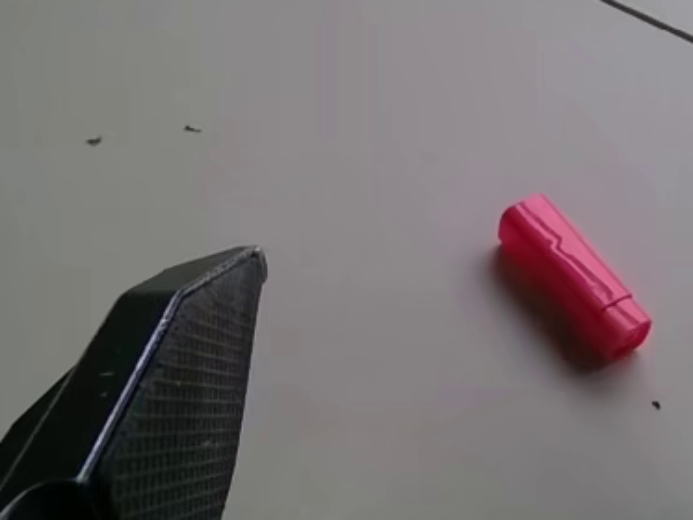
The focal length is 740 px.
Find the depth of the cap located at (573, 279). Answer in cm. 12.9 centimeters.
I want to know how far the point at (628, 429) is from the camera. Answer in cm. 12.1 centimeters.
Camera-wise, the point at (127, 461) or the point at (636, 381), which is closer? The point at (127, 461).
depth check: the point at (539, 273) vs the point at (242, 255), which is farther The point at (539, 273).
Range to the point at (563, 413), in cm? 12.5 centimeters.
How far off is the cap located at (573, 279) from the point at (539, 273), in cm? 0.8 centimeters.
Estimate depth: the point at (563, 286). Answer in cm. 13.0 centimeters.
